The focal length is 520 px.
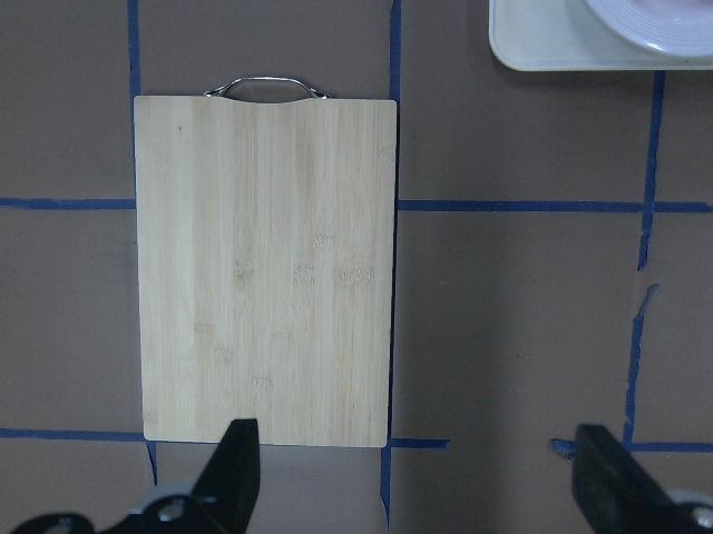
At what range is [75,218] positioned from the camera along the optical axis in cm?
49.9

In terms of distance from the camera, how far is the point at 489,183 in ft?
1.588

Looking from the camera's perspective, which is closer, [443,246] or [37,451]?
[443,246]

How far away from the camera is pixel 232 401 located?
51.2 cm

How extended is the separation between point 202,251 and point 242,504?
390 mm

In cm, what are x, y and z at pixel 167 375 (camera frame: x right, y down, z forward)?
(-18.9, 10.5, 51.0)

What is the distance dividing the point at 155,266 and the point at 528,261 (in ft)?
1.169

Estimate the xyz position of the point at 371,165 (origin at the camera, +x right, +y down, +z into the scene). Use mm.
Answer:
(11, -96, 478)

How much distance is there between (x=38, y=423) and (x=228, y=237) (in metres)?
0.283

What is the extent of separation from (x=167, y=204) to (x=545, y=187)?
0.355 metres

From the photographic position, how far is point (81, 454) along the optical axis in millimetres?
532

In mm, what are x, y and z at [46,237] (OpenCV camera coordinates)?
(-305, -31, 502)

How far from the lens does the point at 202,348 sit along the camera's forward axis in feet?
1.658

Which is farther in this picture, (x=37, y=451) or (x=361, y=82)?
(x=37, y=451)

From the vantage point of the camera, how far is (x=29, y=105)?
0.485 meters

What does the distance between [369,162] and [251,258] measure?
0.144 meters

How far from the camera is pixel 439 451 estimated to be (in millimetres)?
522

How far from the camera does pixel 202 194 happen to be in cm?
48.5

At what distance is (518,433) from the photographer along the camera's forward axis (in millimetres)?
516

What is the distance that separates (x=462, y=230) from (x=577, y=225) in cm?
10.7

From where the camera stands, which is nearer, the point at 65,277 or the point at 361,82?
the point at 361,82
